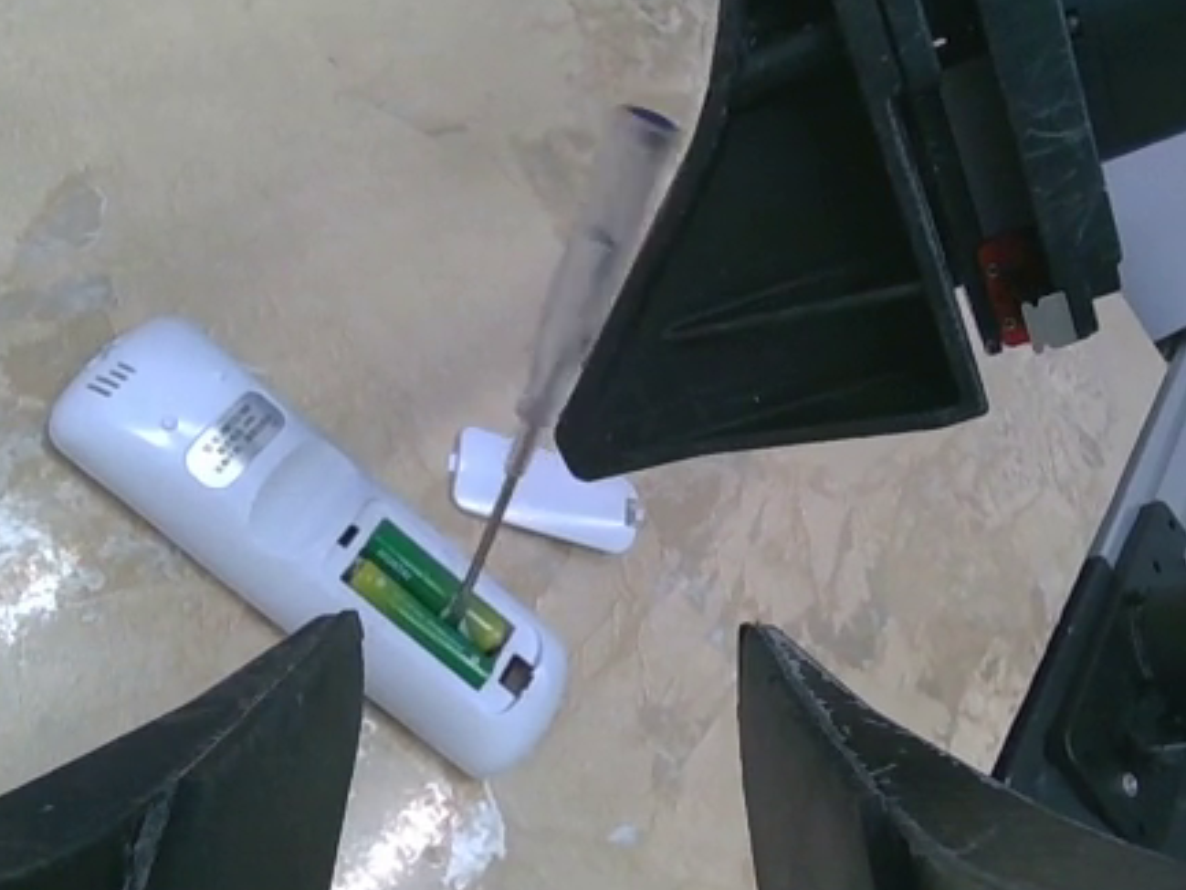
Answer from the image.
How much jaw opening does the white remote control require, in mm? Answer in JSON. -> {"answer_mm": 41}
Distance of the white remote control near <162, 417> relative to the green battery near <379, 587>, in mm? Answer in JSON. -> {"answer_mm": 63}
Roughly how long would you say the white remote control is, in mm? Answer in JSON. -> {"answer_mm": 140}
